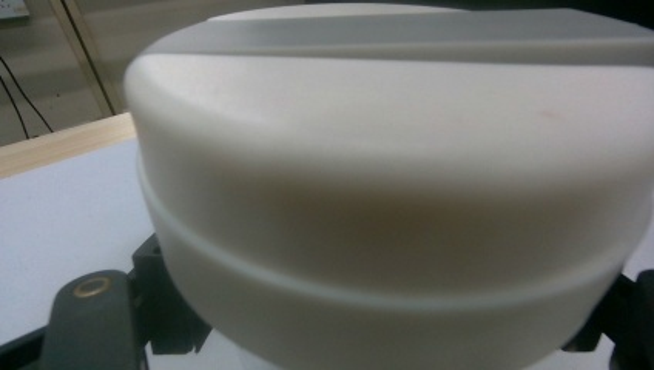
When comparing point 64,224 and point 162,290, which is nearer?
point 162,290

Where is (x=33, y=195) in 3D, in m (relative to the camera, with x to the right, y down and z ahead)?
(-0.181, 0.006, 0.205)

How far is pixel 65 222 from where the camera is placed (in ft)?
0.610

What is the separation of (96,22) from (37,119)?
367 millimetres

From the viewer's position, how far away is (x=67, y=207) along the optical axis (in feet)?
0.644

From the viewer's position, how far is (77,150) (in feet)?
0.936

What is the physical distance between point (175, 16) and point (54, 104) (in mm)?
507

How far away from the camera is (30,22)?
974 mm

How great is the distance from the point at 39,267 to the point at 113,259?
0.034 metres

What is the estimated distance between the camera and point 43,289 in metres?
0.153

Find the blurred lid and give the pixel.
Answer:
[386, 154]

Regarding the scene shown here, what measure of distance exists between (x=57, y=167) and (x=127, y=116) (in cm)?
11.9

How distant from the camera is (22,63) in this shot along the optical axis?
998mm

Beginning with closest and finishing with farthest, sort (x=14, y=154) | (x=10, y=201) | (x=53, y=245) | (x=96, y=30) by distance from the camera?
(x=53, y=245), (x=10, y=201), (x=14, y=154), (x=96, y=30)

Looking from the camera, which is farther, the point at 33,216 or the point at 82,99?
the point at 82,99

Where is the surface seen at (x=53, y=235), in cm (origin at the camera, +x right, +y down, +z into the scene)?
(-14.8, 2.7, 17.9)

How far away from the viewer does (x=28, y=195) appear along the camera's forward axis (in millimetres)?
205

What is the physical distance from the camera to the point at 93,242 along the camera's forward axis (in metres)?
0.175
